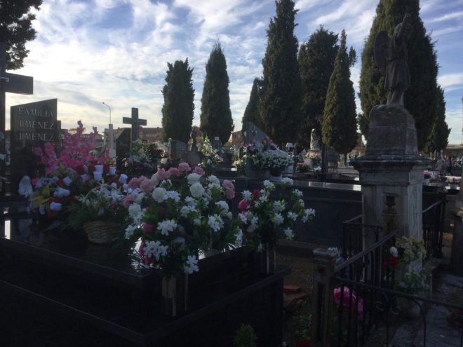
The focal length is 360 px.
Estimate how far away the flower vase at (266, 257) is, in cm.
336.9
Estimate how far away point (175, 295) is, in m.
2.420
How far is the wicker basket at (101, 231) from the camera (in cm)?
327.3
